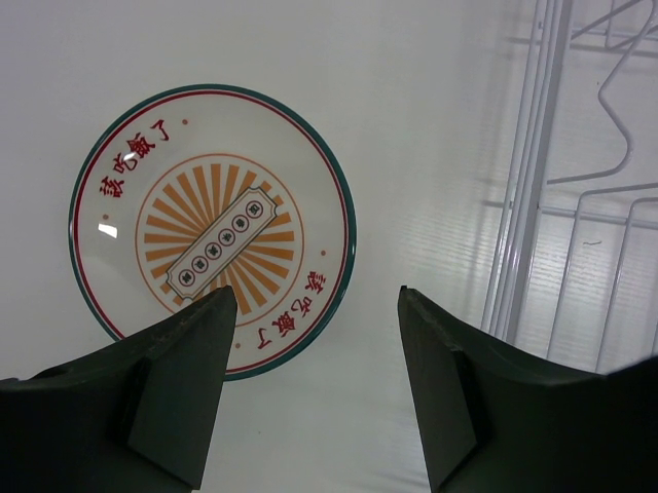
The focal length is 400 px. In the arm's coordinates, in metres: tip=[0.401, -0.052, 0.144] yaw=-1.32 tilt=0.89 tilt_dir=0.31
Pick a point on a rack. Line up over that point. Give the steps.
Rack: at (607, 339)
Going straight down, the gripper lands at: (335, 278)
Gap right in the picture ~ 0.183 m
Gap up in the picture ~ -0.044 m
Picture right, in the arm's axes = (cos(yaw), sin(yaw)) = (cos(-1.32), sin(-1.32)) = (0.248, -0.969)
Picture up, in the arm's axes = (-sin(yaw), cos(yaw)) = (0.969, 0.248)
Move = gap right * picture right + gap up * picture up = 0.183 * (0.248, -0.969) + (-0.044) * (0.969, 0.248) = (0.003, -0.188) m
New position = tip + move = (0.401, -0.052) + (0.003, -0.188) = (0.404, -0.240) m
Distance to move = sqrt(0.003**2 + (-0.188)**2) = 0.188 m
Lined up already (within 0.02 m)? 0.188 >= 0.02, so no
